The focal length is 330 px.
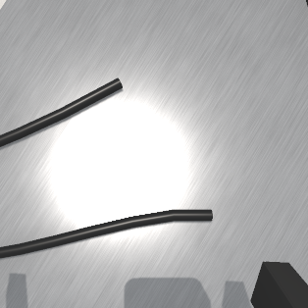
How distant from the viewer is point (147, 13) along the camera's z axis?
0.220 metres

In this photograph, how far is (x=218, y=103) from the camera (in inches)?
8.21

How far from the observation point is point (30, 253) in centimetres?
18.2

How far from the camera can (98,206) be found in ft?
0.625

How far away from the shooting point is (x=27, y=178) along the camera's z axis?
19.2cm

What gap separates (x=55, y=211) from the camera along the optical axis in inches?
7.42

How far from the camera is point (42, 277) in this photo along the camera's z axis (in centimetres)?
17.9

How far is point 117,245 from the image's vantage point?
0.186m

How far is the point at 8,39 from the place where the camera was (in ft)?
0.696
